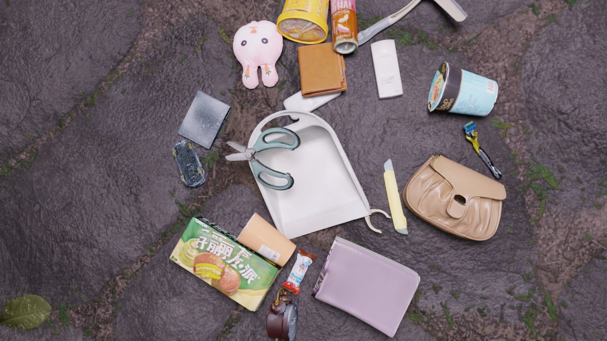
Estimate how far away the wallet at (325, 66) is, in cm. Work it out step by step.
Edges: (318, 43), (325, 94)
Actual size across the view ≈ 11.9 cm
Size in the image = √((325 − 318)² + (94 − 43)²) = 51 px
Focal length ≈ 440 px
Depth = focal length × actual size / size in the image = 440 × 11.9 / 51 = 102.7 cm
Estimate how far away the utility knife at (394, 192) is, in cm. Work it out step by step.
Edges: (385, 162), (403, 234)
Actual size across the view ≈ 16.9 cm
Size in the image = √((403 − 385)² + (234 − 162)²) = 74 px
Depth = focal length × actual size / size in the image = 440 × 16.9 / 74 = 100.5 cm
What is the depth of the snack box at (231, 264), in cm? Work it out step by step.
Edges: (181, 235), (268, 290)
Actual size across the view ≈ 24.0 cm
Size in the image = √((268 − 181)² + (290 − 235)²) = 103 px
Depth = focal length × actual size / size in the image = 440 × 24.0 / 103 = 102.5 cm
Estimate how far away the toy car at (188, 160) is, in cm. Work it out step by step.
Edges: (178, 142), (198, 186)
Actual size across the view ≈ 11.8 cm
Size in the image = √((198 − 178)² + (186 − 142)²) = 48 px
Depth = focal length × actual size / size in the image = 440 × 11.8 / 48 = 108.2 cm
